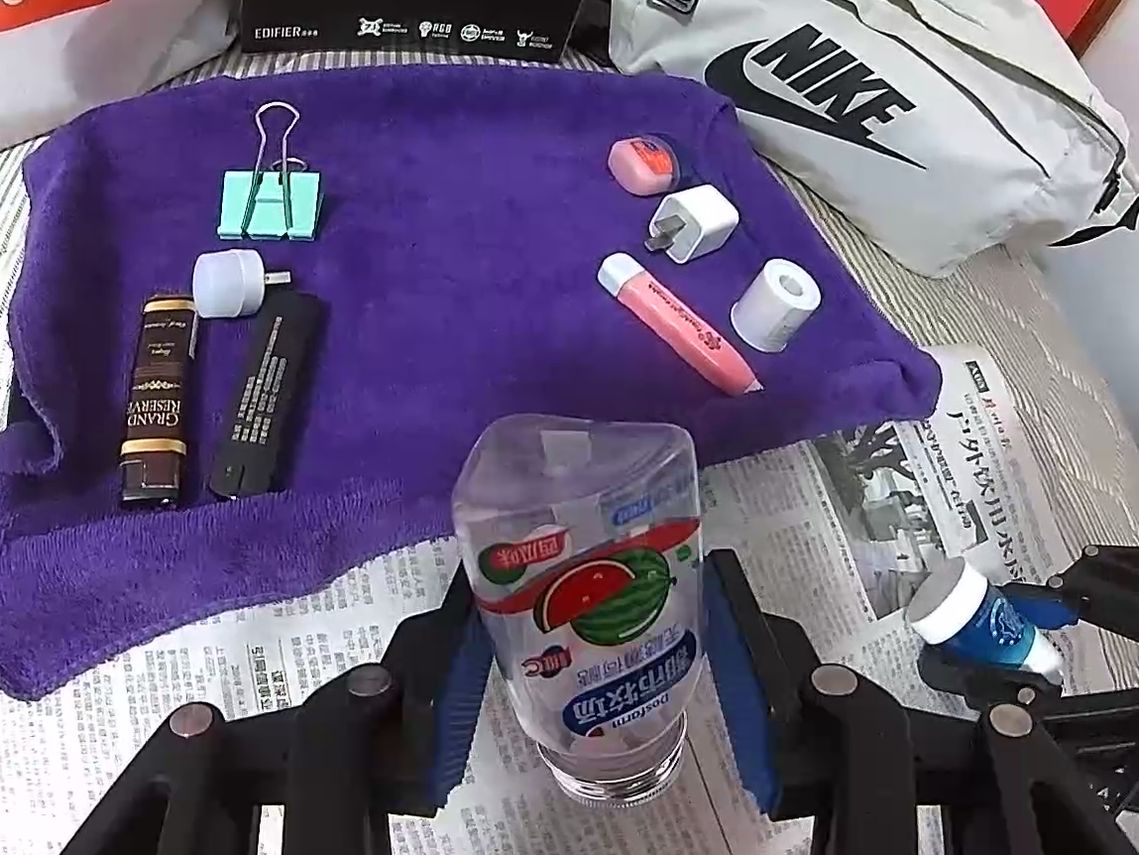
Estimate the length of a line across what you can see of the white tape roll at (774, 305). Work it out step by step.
Real size ≈ 2.8 cm
Edge pixels: (749, 286), (801, 327)
Apparent size = sqrt((801 - 749)^2 + (327 - 286)^2) = 66 px
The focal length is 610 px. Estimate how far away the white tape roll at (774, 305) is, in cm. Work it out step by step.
Depth = focal length * real size / apparent size = 610 * 2.8 / 66 = 25.9 cm
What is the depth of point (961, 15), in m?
0.27
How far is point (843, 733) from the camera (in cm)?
6.6
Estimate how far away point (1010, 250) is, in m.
0.48
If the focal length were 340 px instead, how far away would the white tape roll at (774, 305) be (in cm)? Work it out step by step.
Depth = focal length * real size / apparent size = 340 * 2.8 / 66 = 14.4 cm
